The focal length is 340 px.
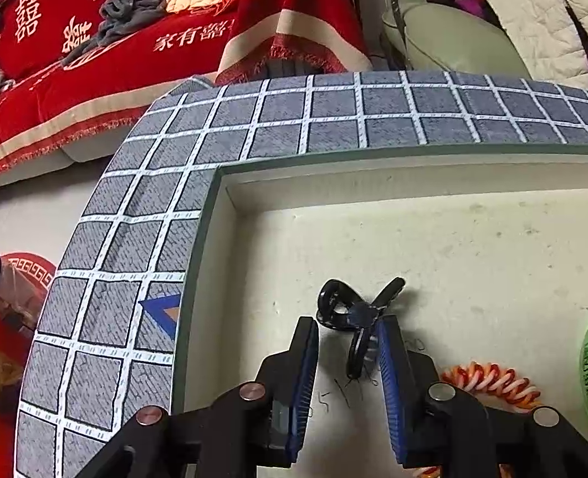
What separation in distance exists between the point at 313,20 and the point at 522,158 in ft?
2.101

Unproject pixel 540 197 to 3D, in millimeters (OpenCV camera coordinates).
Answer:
(141, -25, 160)

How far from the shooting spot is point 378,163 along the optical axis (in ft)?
0.523

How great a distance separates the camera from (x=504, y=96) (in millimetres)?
229

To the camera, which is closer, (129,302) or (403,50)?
(129,302)

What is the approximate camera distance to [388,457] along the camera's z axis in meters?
0.103

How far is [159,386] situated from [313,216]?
4.47 inches

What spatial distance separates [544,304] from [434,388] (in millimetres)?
96

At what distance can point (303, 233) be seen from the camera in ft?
0.563

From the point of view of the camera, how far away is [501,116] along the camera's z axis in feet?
0.705

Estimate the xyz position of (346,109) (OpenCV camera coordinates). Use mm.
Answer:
(37, -96, 239)

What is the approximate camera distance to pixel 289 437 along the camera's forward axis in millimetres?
65

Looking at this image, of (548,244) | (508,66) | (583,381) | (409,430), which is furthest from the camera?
(508,66)

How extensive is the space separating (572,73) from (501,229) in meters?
0.447

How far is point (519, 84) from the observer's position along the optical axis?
0.237m

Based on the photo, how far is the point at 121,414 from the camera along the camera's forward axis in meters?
0.129

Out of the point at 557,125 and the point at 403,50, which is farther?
the point at 403,50

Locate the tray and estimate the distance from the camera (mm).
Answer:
[456,192], 168 mm
